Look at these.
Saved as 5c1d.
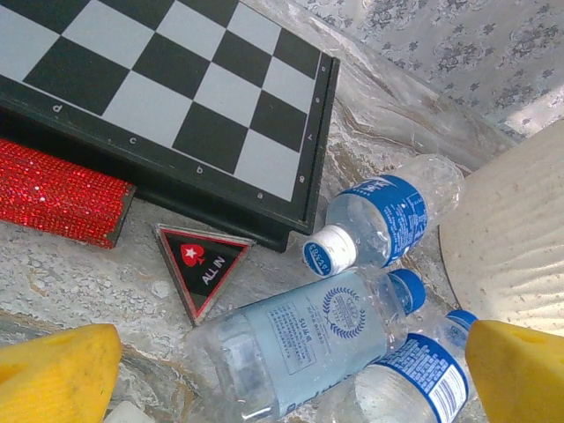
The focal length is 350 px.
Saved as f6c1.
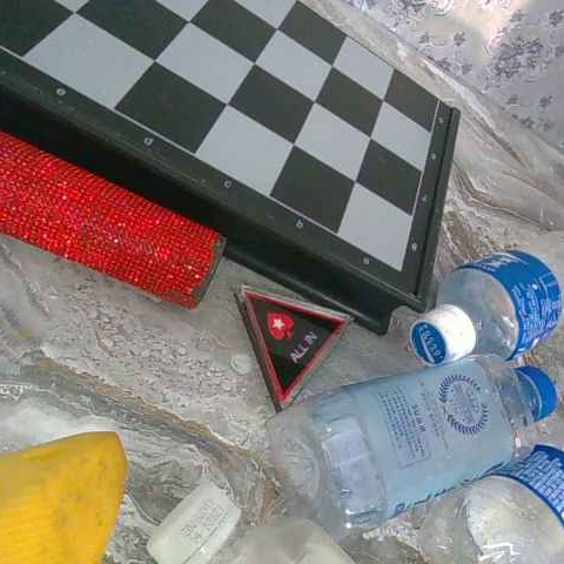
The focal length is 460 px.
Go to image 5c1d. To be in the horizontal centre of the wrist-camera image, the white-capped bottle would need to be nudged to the left.
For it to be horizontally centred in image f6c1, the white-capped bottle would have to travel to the left.
